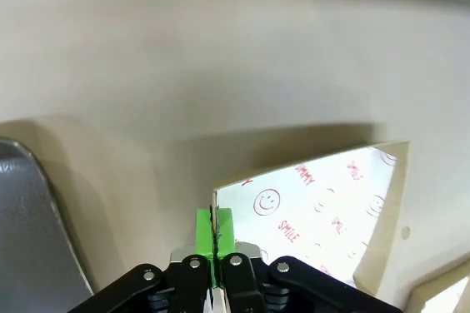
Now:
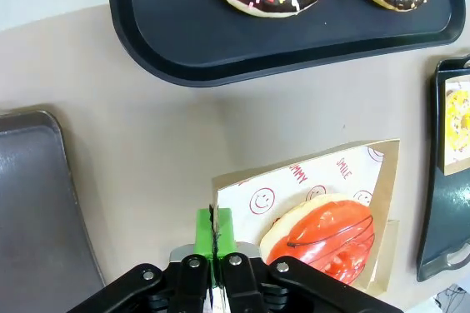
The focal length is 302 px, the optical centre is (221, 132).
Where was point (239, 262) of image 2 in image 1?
on the gripper
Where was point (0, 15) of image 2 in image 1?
out of view
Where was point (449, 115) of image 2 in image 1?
out of view
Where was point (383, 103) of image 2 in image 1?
out of view
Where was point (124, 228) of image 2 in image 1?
hidden
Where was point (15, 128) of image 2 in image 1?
out of view
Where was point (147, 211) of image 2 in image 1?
hidden
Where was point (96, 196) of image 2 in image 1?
[118, 264]
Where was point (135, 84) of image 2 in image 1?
[184, 85]
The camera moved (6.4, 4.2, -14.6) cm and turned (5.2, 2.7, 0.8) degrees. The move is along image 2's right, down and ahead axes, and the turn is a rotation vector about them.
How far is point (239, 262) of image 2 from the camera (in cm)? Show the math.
In image 1: it moves with the camera, so can't triangulate
Estimated depth ≈ 9.5 cm
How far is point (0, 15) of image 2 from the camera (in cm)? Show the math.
In image 1: out of view, so can't triangulate
Estimated depth ≈ 28.1 cm
